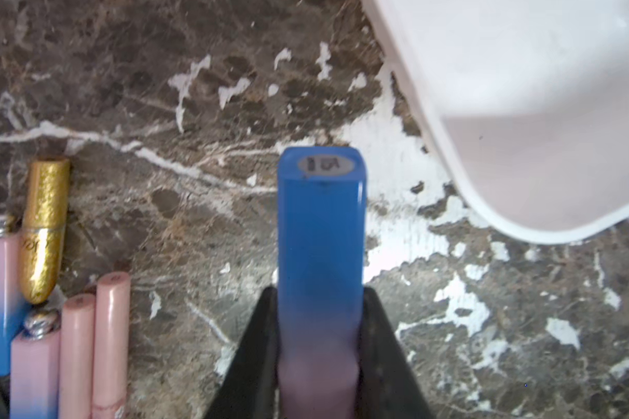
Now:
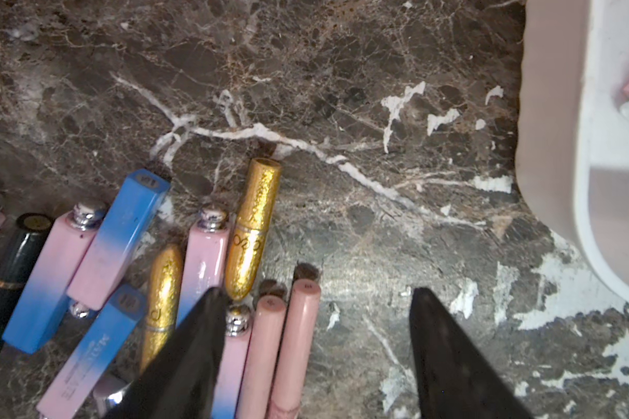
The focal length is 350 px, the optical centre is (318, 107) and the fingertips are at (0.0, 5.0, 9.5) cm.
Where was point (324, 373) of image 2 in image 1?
[154, 364]
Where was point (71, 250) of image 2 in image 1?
out of view
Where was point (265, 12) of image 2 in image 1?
[34, 8]
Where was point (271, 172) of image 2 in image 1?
[54, 168]
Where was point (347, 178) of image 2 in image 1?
[146, 163]
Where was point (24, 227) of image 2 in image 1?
out of view
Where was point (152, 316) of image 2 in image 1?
out of view
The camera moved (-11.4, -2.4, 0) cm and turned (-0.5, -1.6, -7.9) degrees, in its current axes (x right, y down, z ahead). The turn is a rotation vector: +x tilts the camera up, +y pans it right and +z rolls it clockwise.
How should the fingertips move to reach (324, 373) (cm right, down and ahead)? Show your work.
Match in image 1: (154, 364)
Lens distortion: small
Corrected for the turn = (154, 364) rotated by (0.5, 1.6, 7.9) degrees = (134, 332)
Parallax in x = 134 - 324 = -190 px
Pixels from centre = 134 - 318 = -184 px
Depth = (focal length × move right - pixels from centre × move ahead) / parallax = (350 × (-11.4) - (-184) × 0) / (-190) = (-3990 - 0) / (-190) = -3990 / (-190) = 21.0 cm
Right of the camera ≈ 0.3 cm
Down from the camera ≈ 15.0 cm
Offset = (right, down, depth) - fingertips = (0.3, 15.0, 21.0) - (0.0, 5.0, 9.5) = (0.3, 10.0, 11.5) cm
Between the fingers? no
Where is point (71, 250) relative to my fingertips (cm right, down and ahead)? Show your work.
Match in image 1: out of view, so can't triangulate
Estimated depth ≈ 18.4 cm
Right of the camera ≈ -13.0 cm
Down from the camera ≈ 7.0 cm
Offset = (right, down, depth) - fingertips = (-13.0, 7.0, 18.4) - (0.0, 5.0, 9.5) = (-13.0, 2.0, 8.9) cm
Between the fingers? no
